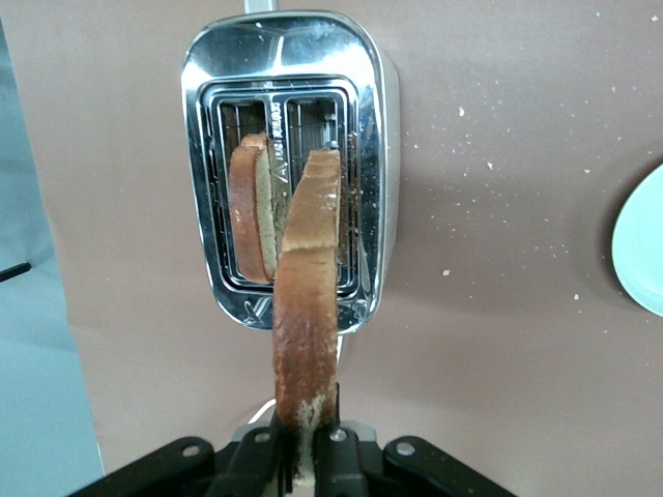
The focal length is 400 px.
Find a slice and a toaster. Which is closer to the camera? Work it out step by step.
Slice: pixel (308, 310), depth ≈ 11.4 cm
Toaster: pixel (290, 40), depth ≈ 26.5 cm
Comparison: 11.4 < 26.5
Closer to the camera: slice
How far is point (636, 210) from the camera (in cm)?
41.3
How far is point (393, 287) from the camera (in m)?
0.510
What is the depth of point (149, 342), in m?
0.628
